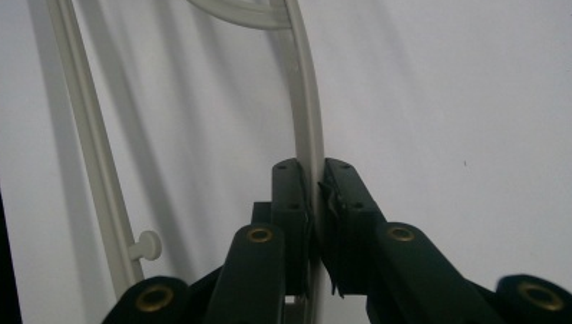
please estimate depth for point 347,303
Around 17.4 centimetres
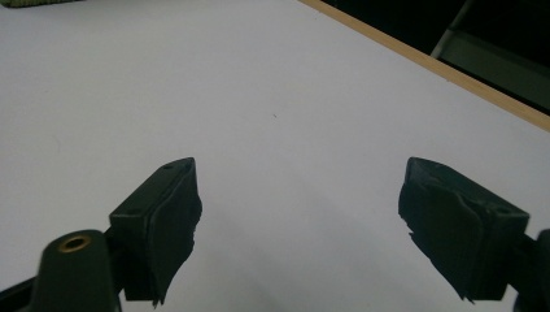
please estimate depth for point 73,274
Around 5.2 centimetres
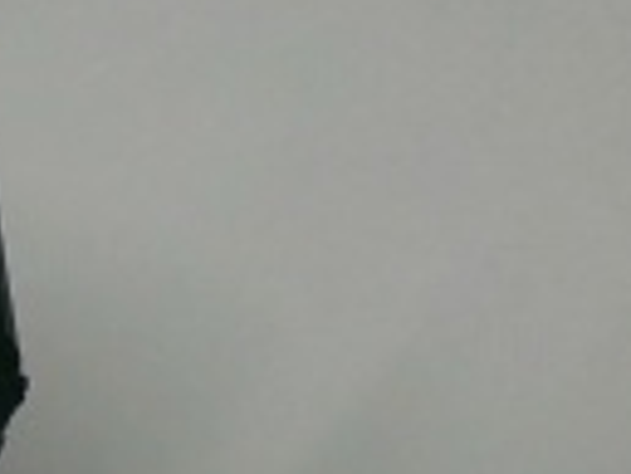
please estimate depth for point 36,364
Around 24.6 centimetres
